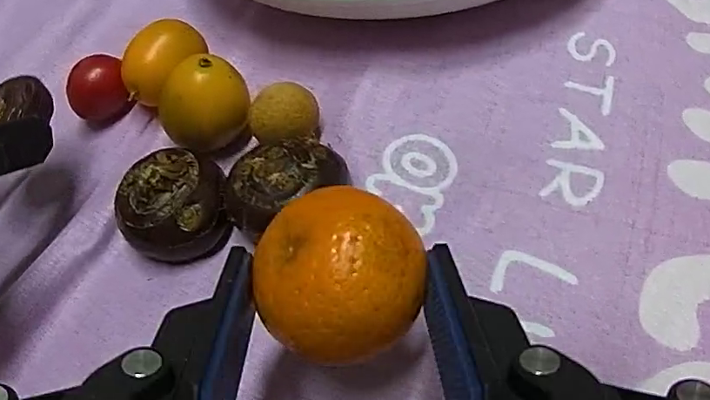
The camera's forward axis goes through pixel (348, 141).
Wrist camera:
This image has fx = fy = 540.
Express the location of the small orange mandarin relative to the camera as a 3D vector in mm, with the axes being x forward, y left, z up.
(102, 1, -29)
